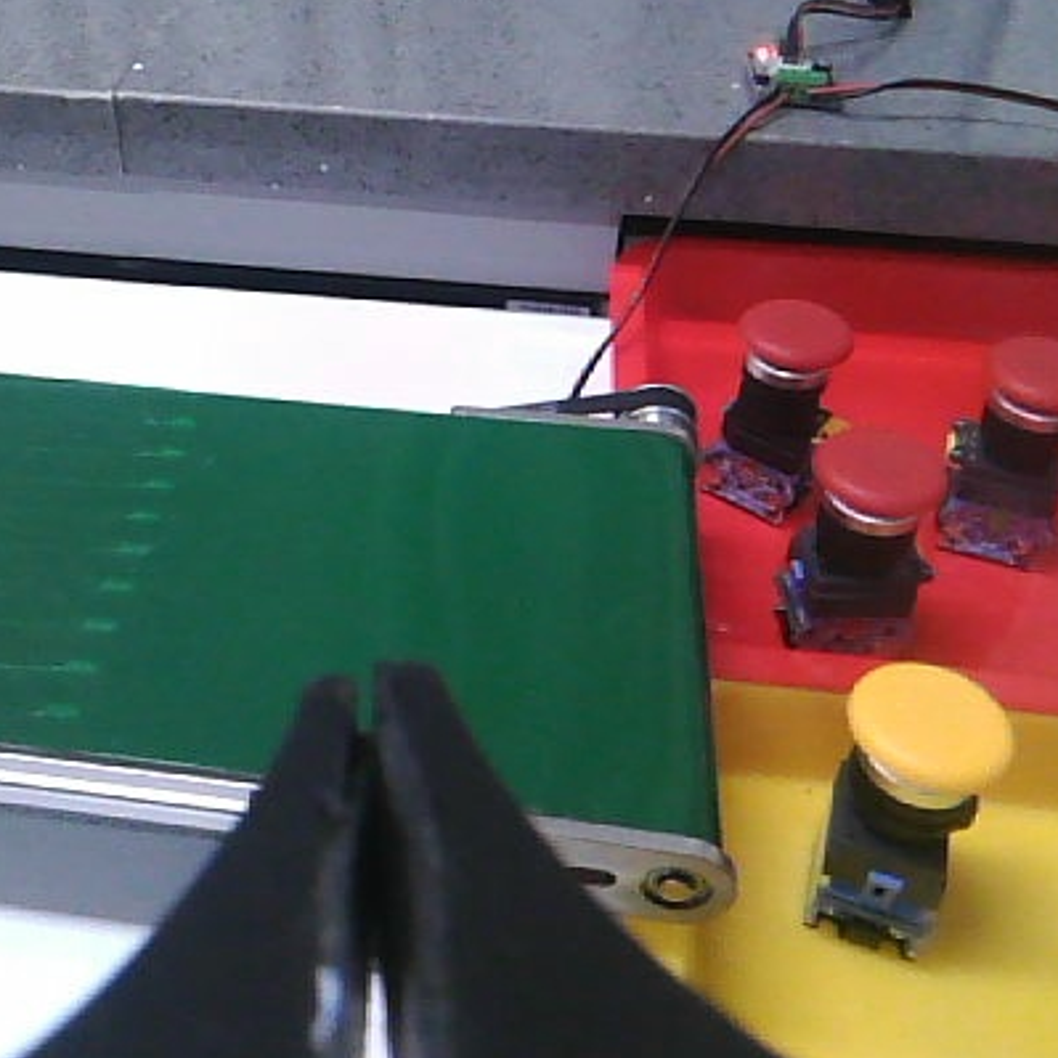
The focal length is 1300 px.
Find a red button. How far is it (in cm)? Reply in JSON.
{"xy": [799, 335], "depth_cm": 44.5}
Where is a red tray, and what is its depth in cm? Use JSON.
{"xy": [929, 314], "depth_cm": 56.8}
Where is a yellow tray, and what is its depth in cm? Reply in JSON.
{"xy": [1006, 1003], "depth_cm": 33.9}
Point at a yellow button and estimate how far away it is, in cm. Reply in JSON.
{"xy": [924, 719], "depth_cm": 31.6}
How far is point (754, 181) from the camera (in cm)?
53.5
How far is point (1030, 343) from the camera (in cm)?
43.8
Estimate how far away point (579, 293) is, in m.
0.598
